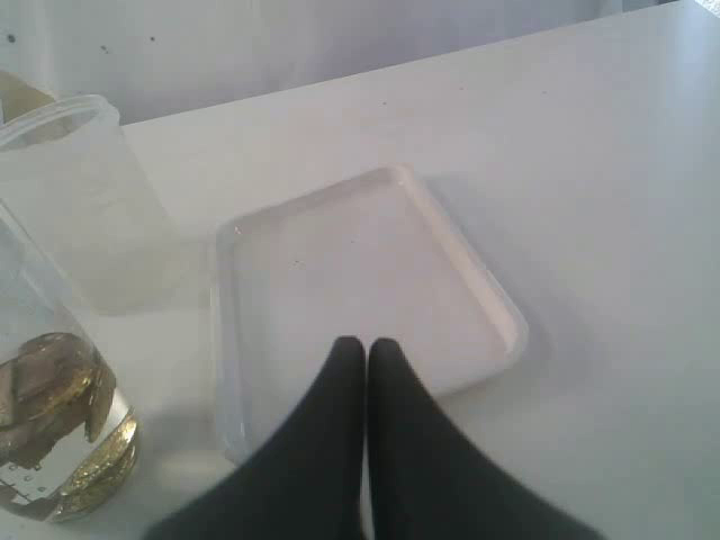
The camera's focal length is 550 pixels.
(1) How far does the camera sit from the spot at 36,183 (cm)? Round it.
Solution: 35 centimeters
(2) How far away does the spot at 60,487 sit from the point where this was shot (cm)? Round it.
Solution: 29 centimeters
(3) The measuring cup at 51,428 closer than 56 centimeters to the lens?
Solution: yes
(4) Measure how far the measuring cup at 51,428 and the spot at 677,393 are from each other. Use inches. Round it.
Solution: 12 inches
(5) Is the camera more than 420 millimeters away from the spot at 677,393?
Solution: no
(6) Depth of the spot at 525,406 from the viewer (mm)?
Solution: 294 millimeters
